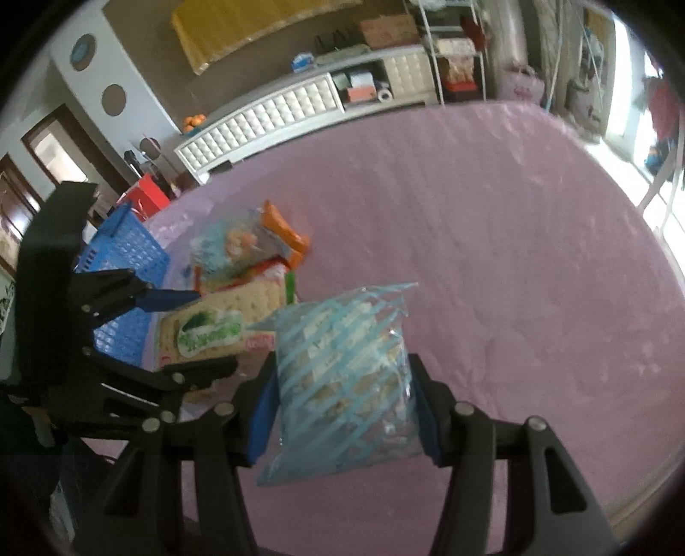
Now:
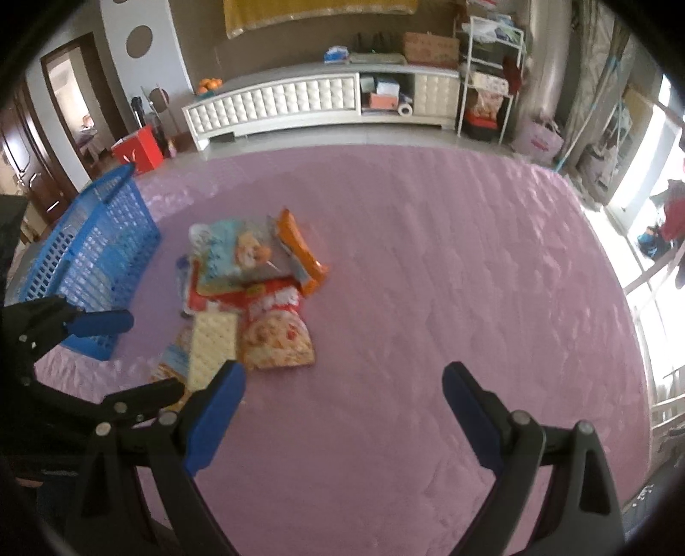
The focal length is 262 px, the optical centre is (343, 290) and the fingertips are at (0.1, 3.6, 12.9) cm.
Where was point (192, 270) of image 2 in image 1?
[195, 274]
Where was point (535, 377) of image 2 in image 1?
[544, 294]
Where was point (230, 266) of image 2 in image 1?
[222, 259]
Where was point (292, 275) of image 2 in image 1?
[278, 254]
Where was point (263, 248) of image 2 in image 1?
[247, 236]
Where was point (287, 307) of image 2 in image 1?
[276, 281]
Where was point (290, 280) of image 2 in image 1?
[277, 258]
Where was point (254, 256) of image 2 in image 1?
[241, 244]
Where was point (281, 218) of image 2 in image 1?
[264, 209]
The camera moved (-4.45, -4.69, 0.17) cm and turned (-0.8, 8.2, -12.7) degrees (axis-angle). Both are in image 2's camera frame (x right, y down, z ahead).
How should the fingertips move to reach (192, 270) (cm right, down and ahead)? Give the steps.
In image 1: (195, 274)
Lens distortion: too large to triangulate
Estimated depth ≈ 25.4 cm
Right of the camera ≈ -16.6 cm
Down from the camera ≈ -2.3 cm
Offset = (right, down, depth) − fingertips = (-16.6, -2.3, 25.4) − (0.1, 3.6, 12.9) = (-16.7, -5.9, 12.5) cm
Between the fingers? no
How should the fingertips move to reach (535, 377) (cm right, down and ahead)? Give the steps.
In image 1: (544, 294)
Lens distortion: too large to triangulate
Estimated depth ≈ 18.6 cm
Right of the camera ≈ 17.9 cm
Down from the camera ≈ 8.1 cm
Offset = (right, down, depth) − fingertips = (17.9, 8.1, 18.6) − (0.1, 3.6, 12.9) = (17.8, 4.5, 5.7) cm
Between the fingers? no
